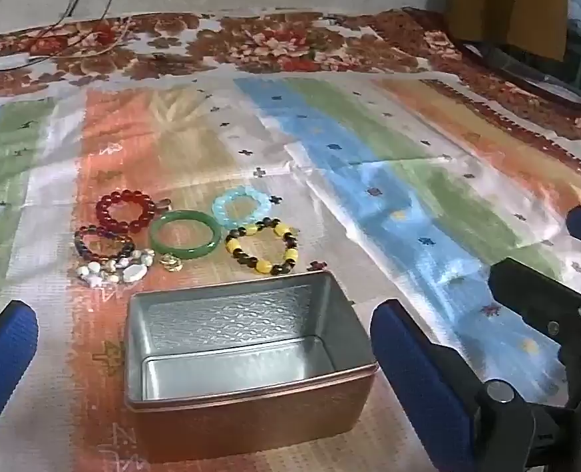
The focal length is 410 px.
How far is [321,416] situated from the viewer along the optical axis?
0.231m

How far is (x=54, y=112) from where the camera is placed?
60.6 cm

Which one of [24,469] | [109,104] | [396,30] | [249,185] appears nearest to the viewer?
[24,469]

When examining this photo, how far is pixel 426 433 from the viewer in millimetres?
83

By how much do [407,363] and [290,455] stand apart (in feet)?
0.592

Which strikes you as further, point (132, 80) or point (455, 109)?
point (455, 109)

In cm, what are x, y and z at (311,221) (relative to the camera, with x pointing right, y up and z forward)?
(2.4, 1.5, 45.3)

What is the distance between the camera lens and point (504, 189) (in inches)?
22.61

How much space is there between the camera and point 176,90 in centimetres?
74.1

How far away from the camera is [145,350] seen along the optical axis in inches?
10.92

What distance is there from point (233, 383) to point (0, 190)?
0.386 m

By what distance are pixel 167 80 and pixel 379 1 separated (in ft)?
2.931

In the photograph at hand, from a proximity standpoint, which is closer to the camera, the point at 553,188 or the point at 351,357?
the point at 351,357

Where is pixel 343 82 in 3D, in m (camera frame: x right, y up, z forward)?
(0.132, 0.345, 0.891)

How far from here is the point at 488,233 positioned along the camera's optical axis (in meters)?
0.473

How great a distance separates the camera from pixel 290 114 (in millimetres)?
694

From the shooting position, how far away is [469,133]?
0.742 m

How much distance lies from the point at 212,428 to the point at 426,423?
15.7 cm

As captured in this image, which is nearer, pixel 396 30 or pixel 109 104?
pixel 109 104

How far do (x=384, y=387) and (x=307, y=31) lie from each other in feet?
3.467

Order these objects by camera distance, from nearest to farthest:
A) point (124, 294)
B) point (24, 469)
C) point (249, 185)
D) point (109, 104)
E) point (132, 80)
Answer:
1. point (24, 469)
2. point (124, 294)
3. point (249, 185)
4. point (109, 104)
5. point (132, 80)

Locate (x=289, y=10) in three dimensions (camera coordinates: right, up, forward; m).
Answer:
(0.022, 0.695, 1.142)

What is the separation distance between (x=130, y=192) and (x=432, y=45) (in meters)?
1.085
